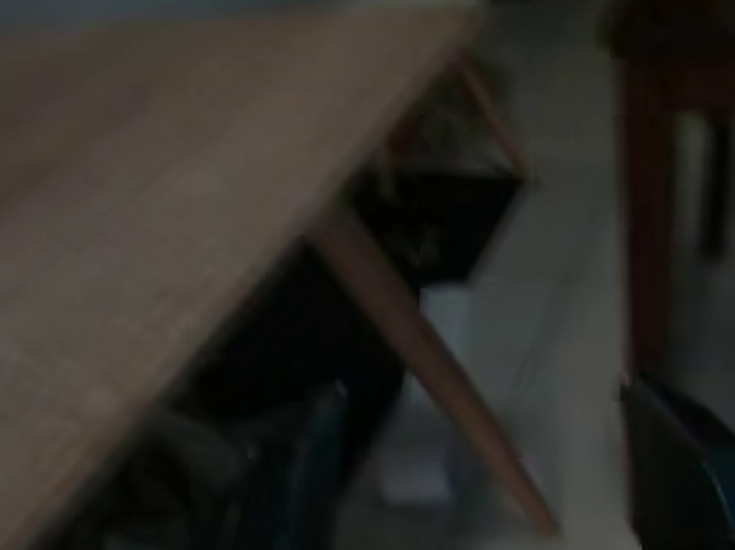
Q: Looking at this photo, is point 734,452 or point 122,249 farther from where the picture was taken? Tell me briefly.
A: Point 122,249, I'd say.
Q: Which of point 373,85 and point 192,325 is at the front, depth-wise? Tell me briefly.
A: Point 192,325 is in front.
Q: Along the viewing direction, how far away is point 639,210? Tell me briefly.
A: It's roughly 0.576m from the lens.
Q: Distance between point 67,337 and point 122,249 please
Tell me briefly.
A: About 0.066m.
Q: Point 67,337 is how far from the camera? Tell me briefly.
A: Its depth is about 0.356m.
